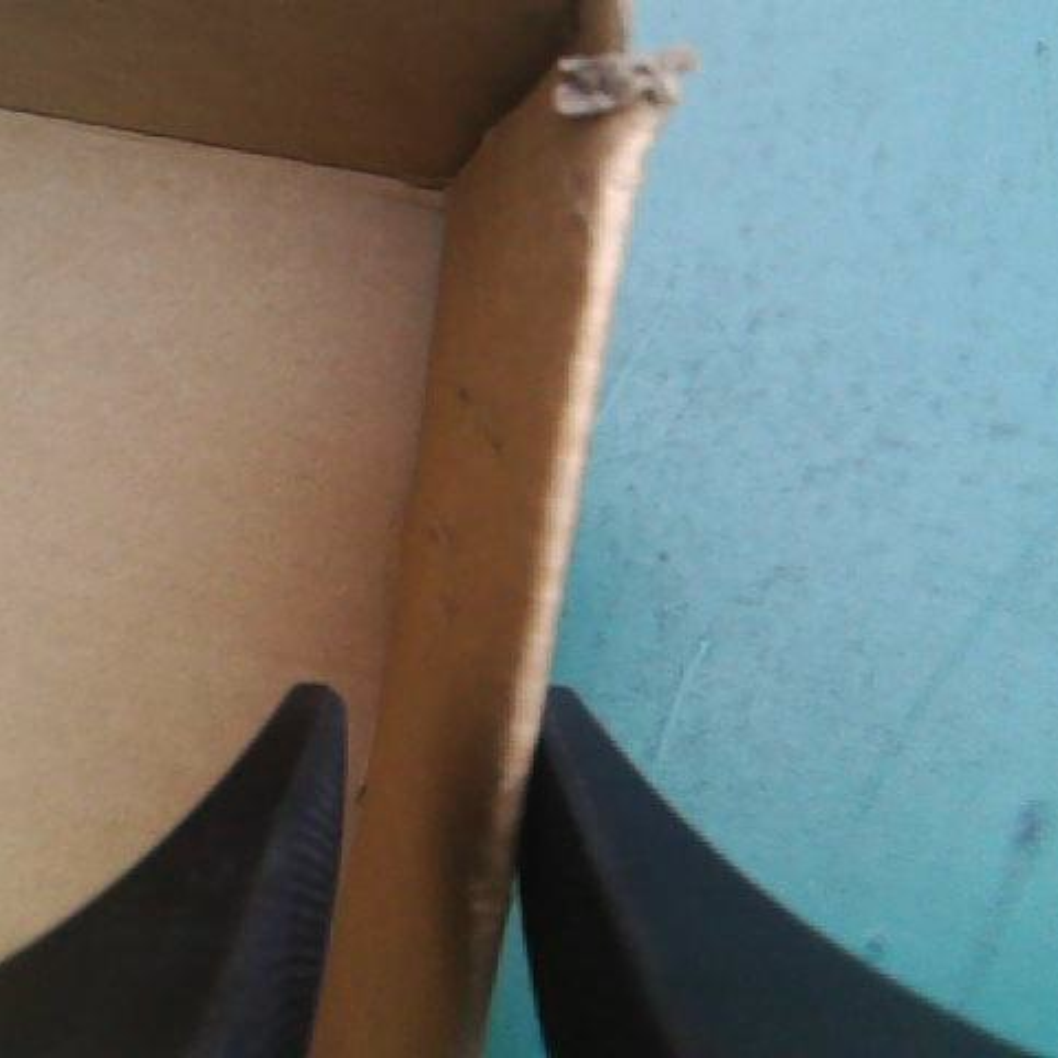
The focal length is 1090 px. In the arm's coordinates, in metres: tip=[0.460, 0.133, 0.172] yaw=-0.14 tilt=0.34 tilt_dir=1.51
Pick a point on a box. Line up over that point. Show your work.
Box: pixel (159, 336)
Where the gripper would land: (430, 764)
Error right in the picture ≈ -0.053 m
Error up in the picture ≈ 0.055 m
Picture right, in the arm's axes = (cos(yaw), sin(yaw)) = (cos(-0.14), sin(-0.14)) = (0.990, -0.140)
Picture up, in the arm's axes = (-sin(yaw), cos(yaw)) = (0.140, 0.990)
Move = error right × picture right + error up × picture up = -0.053 × (0.990, -0.140) + 0.055 × (0.140, 0.990) = (-0.045, 0.062) m
New position = tip + move = (0.460, 0.133) + (-0.045, 0.062) = (0.415, 0.195) m
Length of the move = √((-0.045)² + 0.062²) = 0.077 m
Lined up already (within 0.02 m)? 0.077 ≥ 0.02, so no
